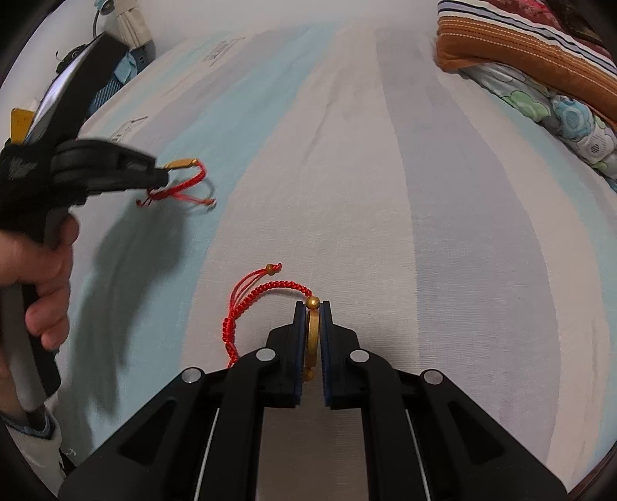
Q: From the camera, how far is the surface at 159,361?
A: 12.2cm
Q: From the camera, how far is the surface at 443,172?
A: 20.4cm
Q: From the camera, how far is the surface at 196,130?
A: 27.2cm
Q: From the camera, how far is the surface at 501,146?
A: 24.6cm
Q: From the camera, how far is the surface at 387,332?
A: 13.2cm
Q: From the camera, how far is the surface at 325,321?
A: 9.6cm
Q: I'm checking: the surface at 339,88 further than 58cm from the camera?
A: no
